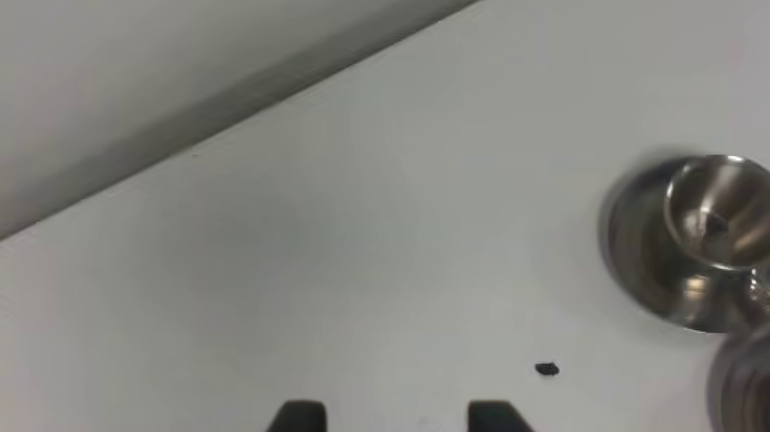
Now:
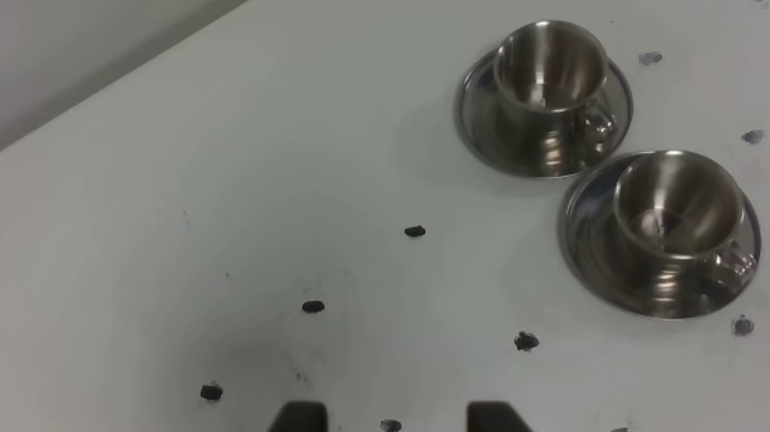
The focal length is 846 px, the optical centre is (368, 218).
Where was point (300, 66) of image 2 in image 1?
[428, 148]
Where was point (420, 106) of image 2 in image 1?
[561, 218]
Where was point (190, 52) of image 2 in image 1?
[305, 112]
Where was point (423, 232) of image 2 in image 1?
[556, 371]
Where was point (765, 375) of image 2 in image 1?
out of view
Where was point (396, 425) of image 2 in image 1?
out of view
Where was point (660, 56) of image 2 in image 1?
out of view
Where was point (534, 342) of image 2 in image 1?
out of view
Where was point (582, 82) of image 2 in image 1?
[758, 232]
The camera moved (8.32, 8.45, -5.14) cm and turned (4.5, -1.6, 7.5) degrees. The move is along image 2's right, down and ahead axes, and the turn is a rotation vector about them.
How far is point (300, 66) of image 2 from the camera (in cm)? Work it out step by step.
Match in image 1: (428, 148)
Lens distortion: small
Without the rotation = (428, 148) rotated by (-4.5, 1.6, -7.5) degrees = (446, 206)
Shift in x = 446 - 300 = 146 px
Pixels from centre = 446 - 368 = 78 px
Depth = (focal length * move right - pixels from centre * move ahead) / shift = (846 * 8.32 - 78 * (-5.14)) / 146 = (7038.72 - (-400.92)) / 146 = 7439.64 / 146 = 51.0 cm
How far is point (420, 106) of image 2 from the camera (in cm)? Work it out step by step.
Match in image 1: (561, 218)
Lens distortion: small
Without the rotation = (561, 218) rotated by (-4.5, 1.6, -7.5) degrees = (589, 258)
Shift in x = 589 - 420 = 169 px
Pixels from centre = 589 - 368 = 221 px
Depth = (focal length * move right - pixels from centre * move ahead) / shift = (846 * 8.32 - 221 * (-5.14)) / 169 = (7038.72 - (-1135.94)) / 169 = 8174.66 / 169 = 48.4 cm
